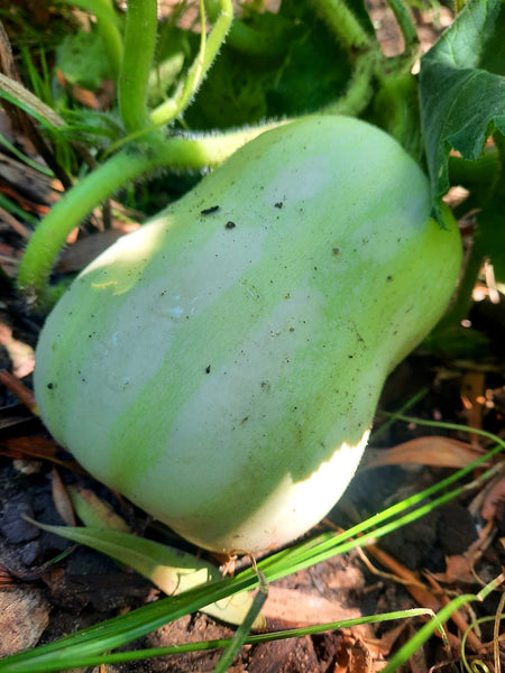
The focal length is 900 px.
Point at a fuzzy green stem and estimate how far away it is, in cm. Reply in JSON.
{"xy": [109, 185], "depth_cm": 44.4}
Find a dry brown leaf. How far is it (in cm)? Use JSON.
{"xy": [425, 453], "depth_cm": 48.2}
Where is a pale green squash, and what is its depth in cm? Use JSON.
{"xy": [250, 332], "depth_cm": 38.0}
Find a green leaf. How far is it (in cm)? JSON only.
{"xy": [161, 567], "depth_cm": 40.4}
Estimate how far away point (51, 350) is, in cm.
39.9
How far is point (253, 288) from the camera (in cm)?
38.6
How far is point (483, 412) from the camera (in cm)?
51.7
